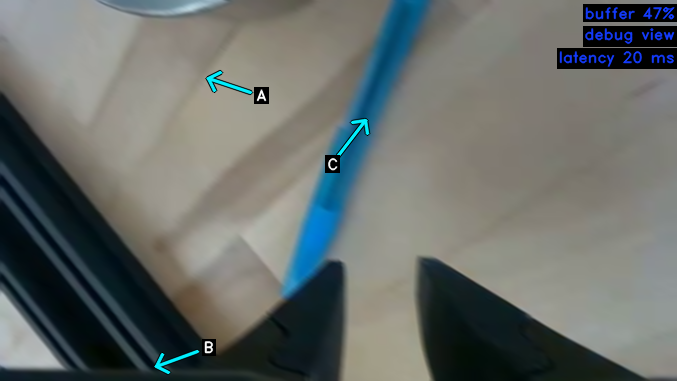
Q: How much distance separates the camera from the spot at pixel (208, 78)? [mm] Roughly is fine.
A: 139 mm
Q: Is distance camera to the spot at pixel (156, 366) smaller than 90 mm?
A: no
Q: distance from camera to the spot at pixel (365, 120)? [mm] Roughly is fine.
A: 123 mm
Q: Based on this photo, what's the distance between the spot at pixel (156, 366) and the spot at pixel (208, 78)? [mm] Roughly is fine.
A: 109 mm
